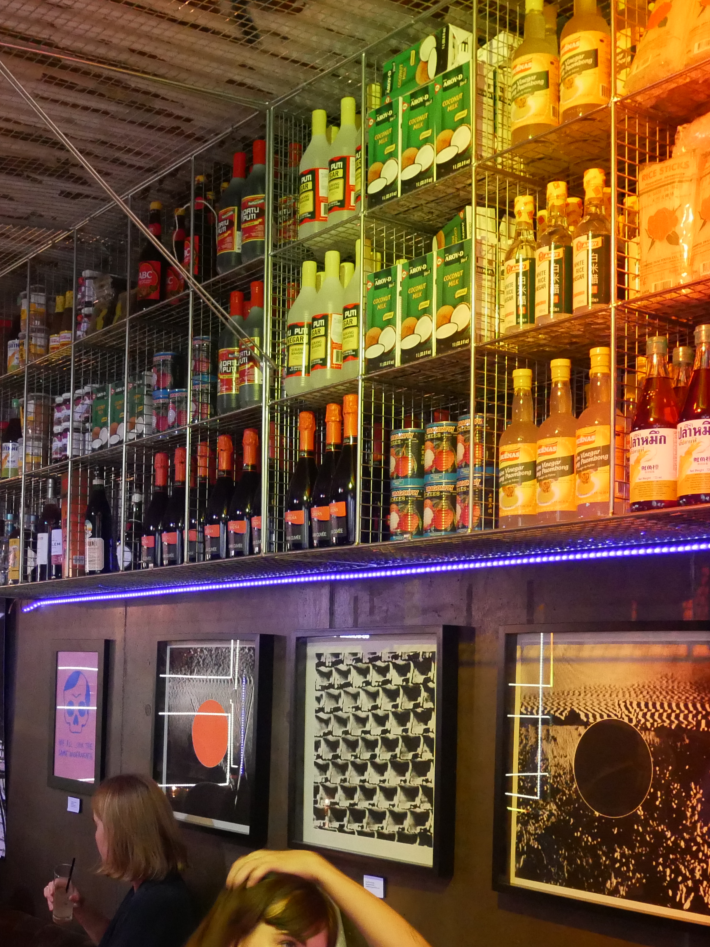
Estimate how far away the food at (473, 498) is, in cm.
233.6
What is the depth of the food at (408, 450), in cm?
242.9
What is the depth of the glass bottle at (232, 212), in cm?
294.4
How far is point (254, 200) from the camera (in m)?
2.834
